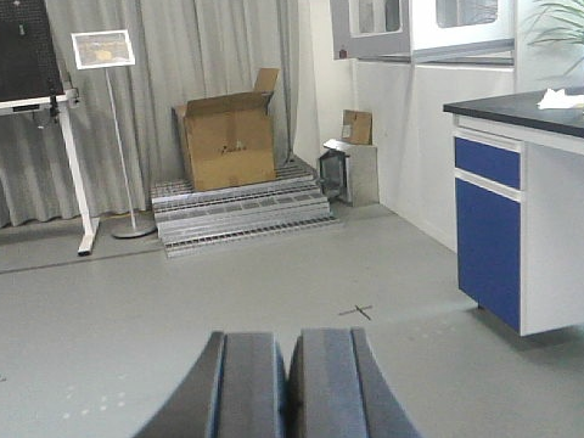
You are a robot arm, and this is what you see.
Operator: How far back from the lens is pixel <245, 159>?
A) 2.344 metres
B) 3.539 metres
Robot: B
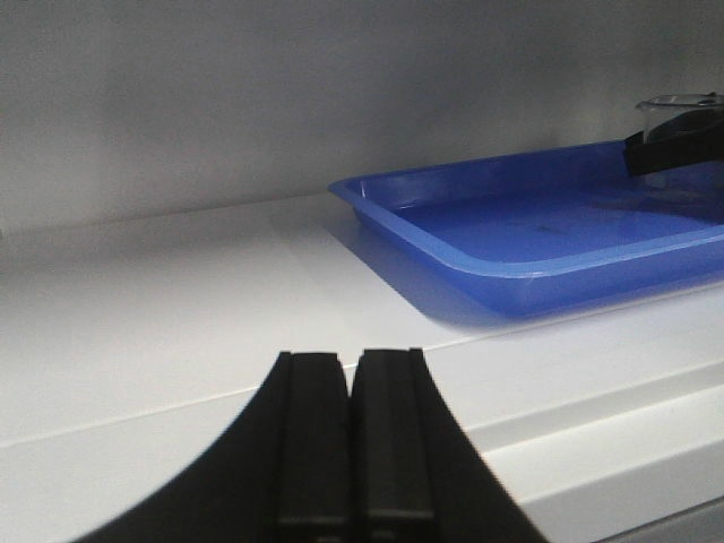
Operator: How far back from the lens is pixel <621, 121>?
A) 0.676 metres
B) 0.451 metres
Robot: A
